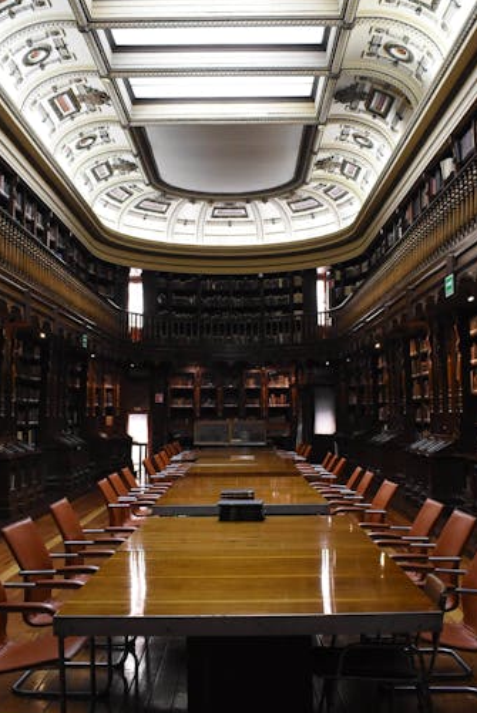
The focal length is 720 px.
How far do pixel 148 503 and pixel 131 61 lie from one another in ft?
23.1

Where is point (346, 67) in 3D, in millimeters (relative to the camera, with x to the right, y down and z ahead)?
(1639, -4379, 10891)

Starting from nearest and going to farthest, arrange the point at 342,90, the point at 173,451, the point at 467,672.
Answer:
the point at 467,672 → the point at 342,90 → the point at 173,451

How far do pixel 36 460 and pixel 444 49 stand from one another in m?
7.86

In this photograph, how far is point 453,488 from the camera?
8.81 m

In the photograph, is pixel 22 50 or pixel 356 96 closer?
pixel 22 50

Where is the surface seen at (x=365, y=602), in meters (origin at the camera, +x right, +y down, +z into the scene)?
(0.42, 0.81, 2.39)

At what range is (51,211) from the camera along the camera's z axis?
43.8 ft

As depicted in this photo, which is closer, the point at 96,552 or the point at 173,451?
the point at 96,552

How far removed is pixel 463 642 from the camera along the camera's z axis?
3009 millimetres

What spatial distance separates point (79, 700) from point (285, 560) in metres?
1.23

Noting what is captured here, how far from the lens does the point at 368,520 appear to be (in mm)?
5537

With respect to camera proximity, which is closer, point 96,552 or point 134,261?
point 96,552

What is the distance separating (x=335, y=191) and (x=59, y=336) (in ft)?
29.6

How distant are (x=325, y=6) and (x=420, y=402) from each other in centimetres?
581

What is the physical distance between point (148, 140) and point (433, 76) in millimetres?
5936

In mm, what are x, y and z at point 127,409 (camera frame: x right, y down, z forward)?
(-2837, 1343, 18469)

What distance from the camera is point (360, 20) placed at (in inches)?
378

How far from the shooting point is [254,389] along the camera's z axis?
18700mm

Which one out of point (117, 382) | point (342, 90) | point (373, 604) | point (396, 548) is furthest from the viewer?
point (117, 382)

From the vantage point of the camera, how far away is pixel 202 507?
502cm

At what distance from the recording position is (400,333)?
11366mm

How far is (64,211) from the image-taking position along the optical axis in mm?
14257
